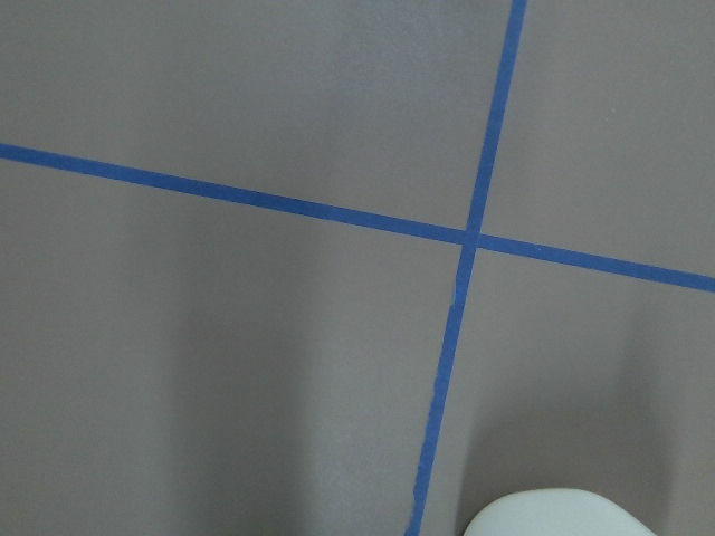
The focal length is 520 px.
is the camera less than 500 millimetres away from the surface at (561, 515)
Yes

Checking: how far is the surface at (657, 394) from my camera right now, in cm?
Approximately 35.8 centimetres

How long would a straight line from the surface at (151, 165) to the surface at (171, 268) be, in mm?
Approximately 71 millimetres

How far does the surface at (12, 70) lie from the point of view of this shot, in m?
Approximately 0.347 metres

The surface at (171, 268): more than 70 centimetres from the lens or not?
No

